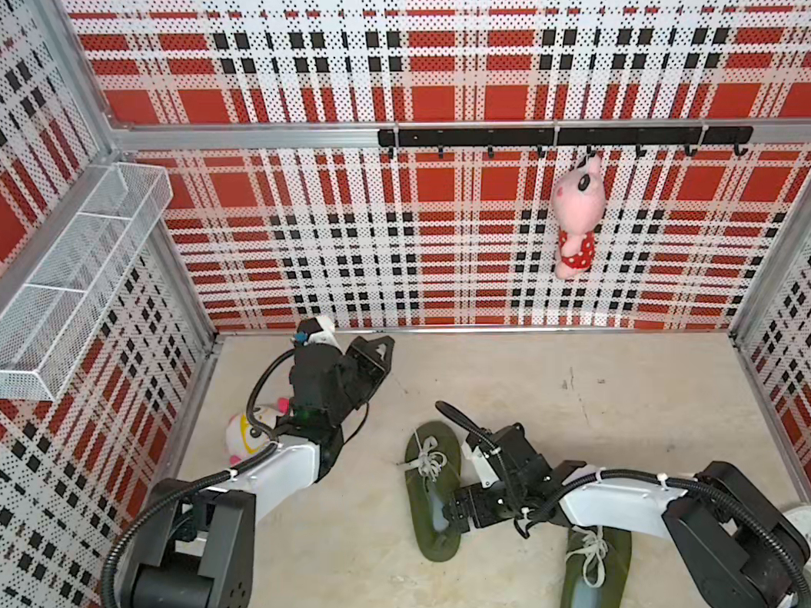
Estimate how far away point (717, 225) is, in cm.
108.2
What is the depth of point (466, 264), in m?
1.173
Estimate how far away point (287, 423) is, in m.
0.748
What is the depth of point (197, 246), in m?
1.102
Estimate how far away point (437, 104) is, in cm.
89.7
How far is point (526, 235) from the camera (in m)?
1.108
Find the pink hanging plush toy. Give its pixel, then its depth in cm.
(578, 187), 91.8 cm
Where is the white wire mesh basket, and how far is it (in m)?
(26, 356), 0.693 m
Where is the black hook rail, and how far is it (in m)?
(639, 139), 0.916 m
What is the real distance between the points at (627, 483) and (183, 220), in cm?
92.0
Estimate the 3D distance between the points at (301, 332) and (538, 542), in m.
0.509
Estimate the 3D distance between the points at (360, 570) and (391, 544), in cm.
6.4
